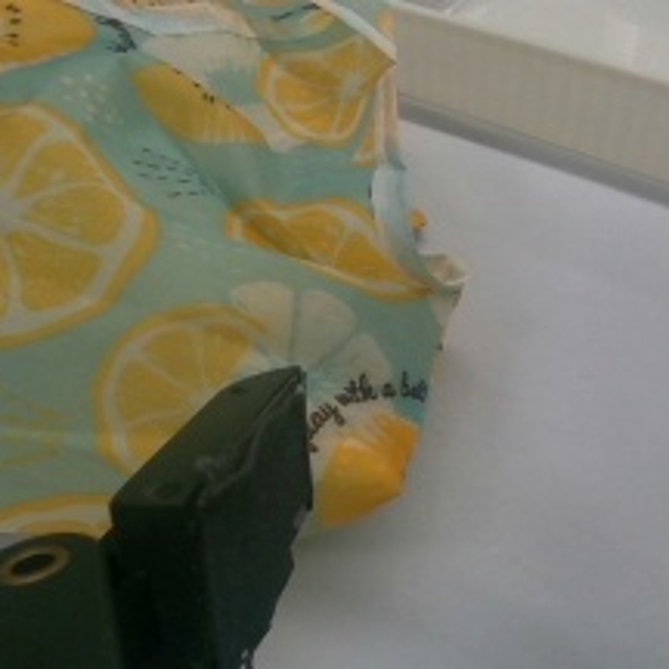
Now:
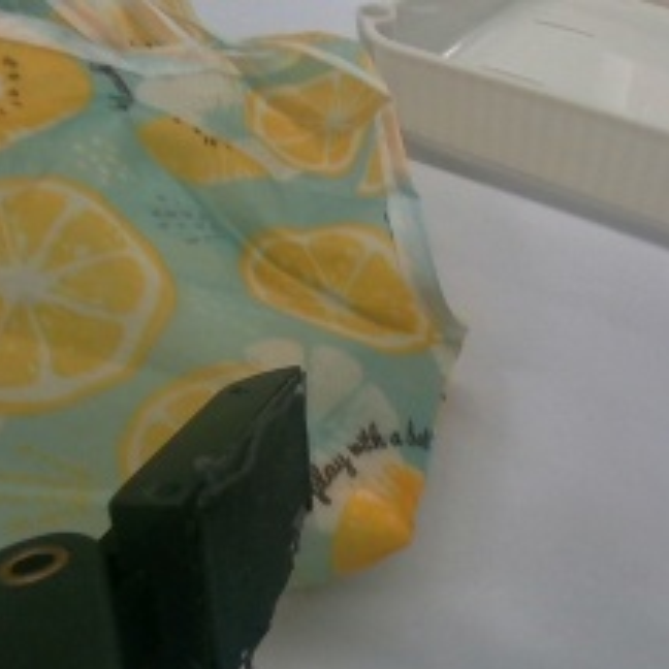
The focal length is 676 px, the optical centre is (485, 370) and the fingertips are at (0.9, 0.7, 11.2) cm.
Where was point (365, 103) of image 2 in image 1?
[377, 67]
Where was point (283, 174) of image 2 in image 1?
[279, 141]
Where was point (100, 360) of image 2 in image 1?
[73, 293]
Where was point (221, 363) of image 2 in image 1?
[204, 304]
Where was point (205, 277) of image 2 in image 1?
[189, 213]
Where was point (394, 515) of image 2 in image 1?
[385, 465]
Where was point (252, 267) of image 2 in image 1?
[239, 217]
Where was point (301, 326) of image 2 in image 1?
[292, 268]
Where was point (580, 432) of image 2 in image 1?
[580, 390]
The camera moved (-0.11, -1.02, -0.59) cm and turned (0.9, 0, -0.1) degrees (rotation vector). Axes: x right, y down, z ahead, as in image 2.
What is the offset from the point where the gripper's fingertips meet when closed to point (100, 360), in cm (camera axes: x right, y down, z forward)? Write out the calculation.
In image 1: (73, 293)
Lens distortion: small
With the camera's turn undone = (73, 293) rotated by (-0.9, 0, 0.1) degrees = (74, 303)
Parallax in y = 303 - 360 = -57 px
Pixels from centre = 303 - 370 = -67 px
Depth = (focal length × move down - pixels from centre × move ahead) / parallax = (676 × (-1.02) - (-67) × (-0.59)) / (-57) = (-689.52 - 39.53) / (-57) = -729.05 / (-57) = 12.8 cm
Right of the camera = (x - centre x) × depth / focal length = (100 - 485) × 12.8 / 676 = -7.3 cm
Down from the camera = (y - centre y) × depth / focal length = (360 - 370) × 12.8 / 676 = -0.2 cm
Offset = (right, down, depth) - fingertips = (-7.3, -0.2, 12.8) - (0.9, 0.7, 11.2) = (-8.2, -0.9, 1.6) cm
If I closed now, would that point be between the fingertips? no
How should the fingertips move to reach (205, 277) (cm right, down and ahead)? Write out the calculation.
In image 1: (189, 213)
Lens distortion: small
With the camera's turn undone = (189, 213) rotated by (-0.9, 0, 0.1) degrees = (190, 224)
Parallax in y = 224 - 277 = -53 px
Pixels from centre = 224 - 370 = -146 px
Depth = (focal length × move down - pixels from centre × move ahead) / parallax = (676 × (-1.02) - (-146) × (-0.59)) / (-53) = (-689.52 - 86.14) / (-53) = -775.66 / (-53) = 14.6 cm
Right of the camera = (x - centre x) × depth / focal length = (205 - 485) × 14.6 / 676 = -6.0 cm
Down from the camera = (y - centre y) × depth / focal length = (277 - 370) × 14.6 / 676 = -2.0 cm
Offset = (right, down, depth) - fingertips = (-6.0, -2.0, 14.6) - (0.9, 0.7, 11.2) = (-6.9, -2.7, 3.4) cm
If I closed now, would that point be between the fingertips? no
